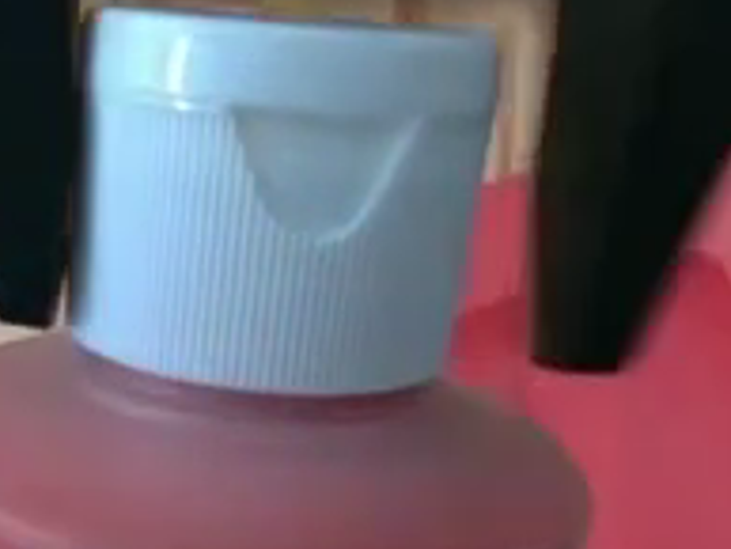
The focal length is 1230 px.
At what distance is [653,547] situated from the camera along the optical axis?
18.08 inches

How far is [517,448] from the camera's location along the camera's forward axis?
0.083m

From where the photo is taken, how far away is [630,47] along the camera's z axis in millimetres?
83

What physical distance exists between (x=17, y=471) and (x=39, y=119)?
2.3cm

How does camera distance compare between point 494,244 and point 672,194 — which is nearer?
point 672,194

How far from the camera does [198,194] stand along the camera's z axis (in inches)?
2.94

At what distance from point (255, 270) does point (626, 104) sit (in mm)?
26

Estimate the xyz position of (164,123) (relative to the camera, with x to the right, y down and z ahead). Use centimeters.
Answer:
(-1.2, -0.9, 7.5)

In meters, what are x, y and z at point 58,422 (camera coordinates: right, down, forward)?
(-0.019, 0.009, 0.076)

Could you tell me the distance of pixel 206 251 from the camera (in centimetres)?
7.5

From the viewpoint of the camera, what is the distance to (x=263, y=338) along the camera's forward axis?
7.6 cm

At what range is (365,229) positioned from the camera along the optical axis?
7.6cm

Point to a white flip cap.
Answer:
(282, 187)

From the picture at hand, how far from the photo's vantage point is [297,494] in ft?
0.238

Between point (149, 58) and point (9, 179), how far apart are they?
0.54 inches

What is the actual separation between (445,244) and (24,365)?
0.029 meters

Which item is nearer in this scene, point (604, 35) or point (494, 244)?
point (604, 35)
